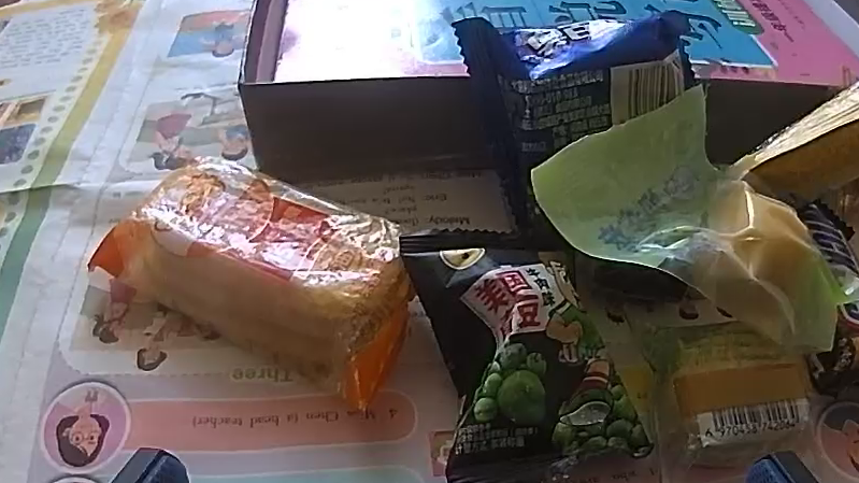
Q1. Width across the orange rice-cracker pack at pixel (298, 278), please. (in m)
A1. 0.05 metres.

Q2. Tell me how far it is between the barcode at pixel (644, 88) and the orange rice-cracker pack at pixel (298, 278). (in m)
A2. 0.11 metres.

